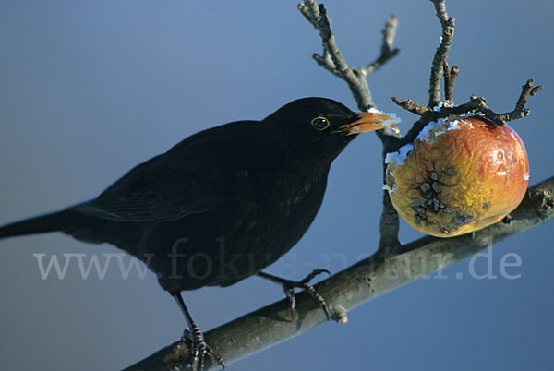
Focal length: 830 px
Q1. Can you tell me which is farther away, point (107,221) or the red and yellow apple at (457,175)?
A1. point (107,221)

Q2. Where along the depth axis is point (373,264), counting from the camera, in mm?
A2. around 437 mm

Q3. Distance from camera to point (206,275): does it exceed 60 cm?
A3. no

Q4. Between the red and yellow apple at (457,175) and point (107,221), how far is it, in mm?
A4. around 212 mm

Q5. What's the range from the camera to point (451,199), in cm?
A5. around 35.7 cm

